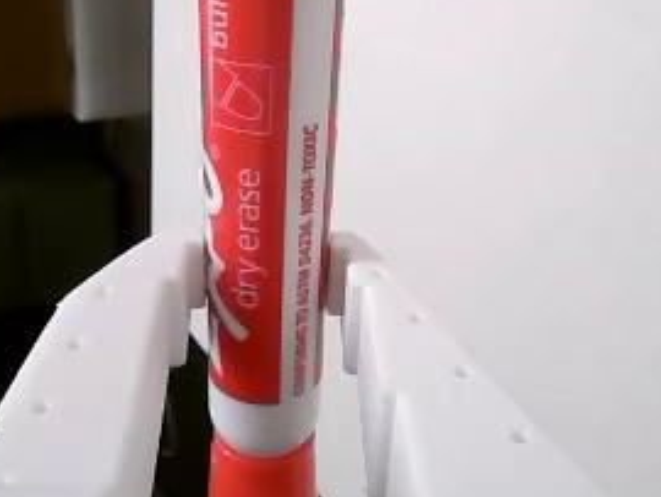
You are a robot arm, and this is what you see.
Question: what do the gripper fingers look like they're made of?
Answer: White plastic

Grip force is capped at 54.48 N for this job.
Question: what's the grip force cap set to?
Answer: 54.48 N

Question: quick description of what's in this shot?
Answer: A red and white dry erase marker stands upright between two white gripper fingers, with a plain pale surface on the right and a dark area on the left.

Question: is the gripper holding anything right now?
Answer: Yes, it has a red and white dry erase marker between its two fingers.

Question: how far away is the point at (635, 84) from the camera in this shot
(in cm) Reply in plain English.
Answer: Somewhere near 21.9 cm.

